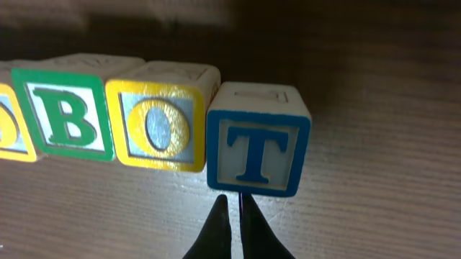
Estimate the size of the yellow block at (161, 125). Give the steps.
Real size ≈ 2.9 cm
Edge pixels: (111, 122), (203, 128)
Apparent size = √((203 − 111)² + (128 − 122)²) = 92 px
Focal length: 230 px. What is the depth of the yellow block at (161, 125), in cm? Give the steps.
Depth = focal length × real size / apparent size = 230 × 2.9 / 92 = 7.2 cm
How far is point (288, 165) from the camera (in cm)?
7.0
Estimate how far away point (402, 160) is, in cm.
9.9
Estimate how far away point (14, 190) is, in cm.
13.6
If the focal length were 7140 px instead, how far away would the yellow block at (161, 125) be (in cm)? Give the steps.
Depth = focal length × real size / apparent size = 7140 × 2.9 / 92 = 225.1 cm
